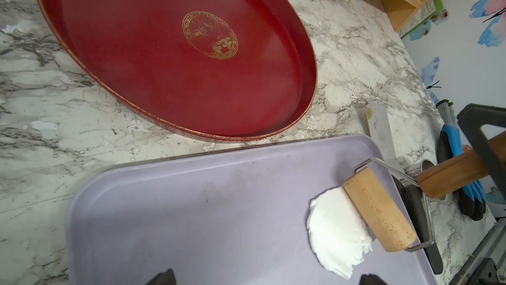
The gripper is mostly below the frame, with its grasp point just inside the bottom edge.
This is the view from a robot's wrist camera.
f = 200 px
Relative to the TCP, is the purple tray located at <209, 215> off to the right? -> no
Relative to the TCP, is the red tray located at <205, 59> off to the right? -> no
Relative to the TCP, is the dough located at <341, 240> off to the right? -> yes
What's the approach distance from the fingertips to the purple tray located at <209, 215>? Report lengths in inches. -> approximately 3.4 inches
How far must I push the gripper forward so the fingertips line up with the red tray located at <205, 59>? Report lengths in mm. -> approximately 209 millimeters
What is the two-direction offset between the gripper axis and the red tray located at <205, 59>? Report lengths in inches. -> 2.9 inches left; 3.7 inches up
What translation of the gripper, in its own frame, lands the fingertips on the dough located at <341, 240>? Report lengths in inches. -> 3.6 inches right; 3.7 inches down; 4.7 inches forward
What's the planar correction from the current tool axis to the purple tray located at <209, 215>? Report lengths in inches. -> 2.1 inches left; 1.2 inches down
